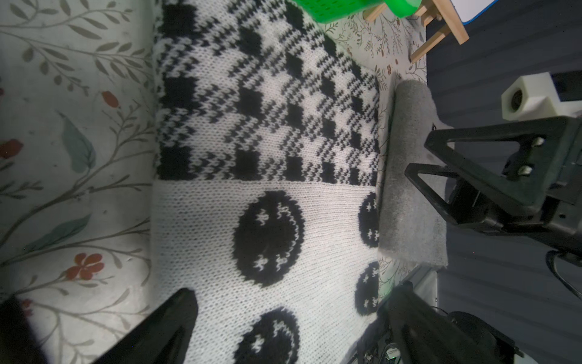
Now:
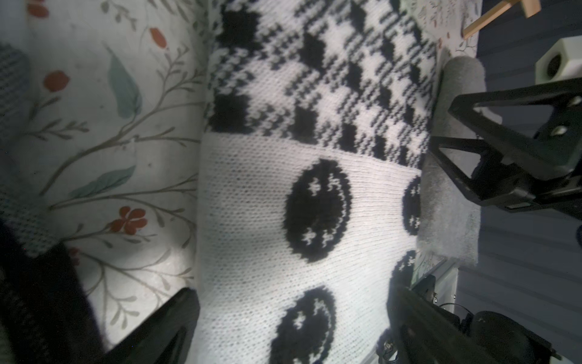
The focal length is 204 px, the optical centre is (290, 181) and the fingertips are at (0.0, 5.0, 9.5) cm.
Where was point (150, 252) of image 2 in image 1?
[108, 294]
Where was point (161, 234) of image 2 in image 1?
[118, 275]
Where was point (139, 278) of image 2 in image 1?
[97, 320]
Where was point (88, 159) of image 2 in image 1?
[42, 214]
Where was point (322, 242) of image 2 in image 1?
[275, 266]
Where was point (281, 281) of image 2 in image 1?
[235, 308]
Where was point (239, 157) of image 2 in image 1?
[184, 200]
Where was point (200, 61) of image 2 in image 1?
[151, 114]
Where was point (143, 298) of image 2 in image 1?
[101, 340]
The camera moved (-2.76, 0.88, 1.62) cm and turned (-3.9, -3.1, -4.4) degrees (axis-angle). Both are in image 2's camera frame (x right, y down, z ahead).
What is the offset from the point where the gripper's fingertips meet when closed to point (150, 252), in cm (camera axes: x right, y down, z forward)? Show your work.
In image 1: (108, 294)
Lens distortion: small
With the camera's turn undone = (108, 294) rotated by (3.9, 3.1, 4.4) degrees = (125, 259)
Parallax in x = 125 - 150 = -25 px
Pixels from centre = 125 - 290 = -165 px
Depth = (focal length × move right - pixels from centre × move ahead) / parallax = (204 × (-2.76) - (-165) × 1.62) / (-25) = (-563.04 - (-267.3)) / (-25) = -295.74 / (-25) = 11.8 cm
Right of the camera ≈ -8.1 cm
Down from the camera ≈ 3.9 cm
Offset = (right, down, depth) - fingertips = (-8.1, 3.9, 11.8) - (0.0, 5.0, 9.5) = (-8.1, -1.1, 2.3) cm
Is that point where the fingertips would close? no
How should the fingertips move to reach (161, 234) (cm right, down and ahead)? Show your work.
In image 1: (118, 275)
Lens distortion: small
With the camera's turn undone = (118, 275) rotated by (3.9, 3.1, 4.4) degrees = (134, 243)
Parallax in x = 134 - 161 = -27 px
Pixels from centre = 134 - 290 = -156 px
Depth = (focal length × move right - pixels from centre × move ahead) / parallax = (204 × (-2.76) - (-156) × 1.62) / (-27) = (-563.04 - (-252.72)) / (-27) = -310.32 / (-27) = 11.5 cm
Right of the camera ≈ -7.3 cm
Down from the camera ≈ 2.8 cm
Offset = (right, down, depth) - fingertips = (-7.3, 2.8, 11.5) - (0.0, 5.0, 9.5) = (-7.3, -2.2, 2.0) cm
Is that point where the fingertips would close? no
